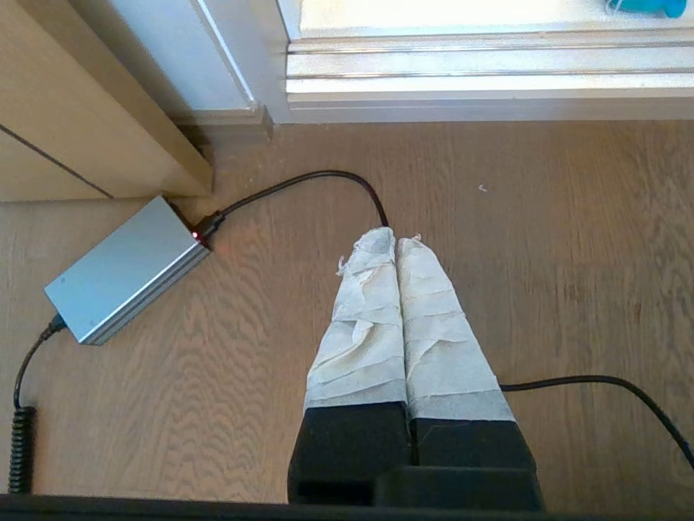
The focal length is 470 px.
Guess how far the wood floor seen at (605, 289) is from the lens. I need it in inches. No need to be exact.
26 inches.
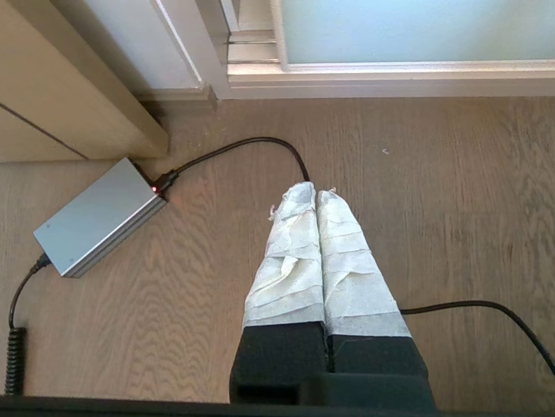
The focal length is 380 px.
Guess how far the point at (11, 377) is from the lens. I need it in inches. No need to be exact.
26 inches.
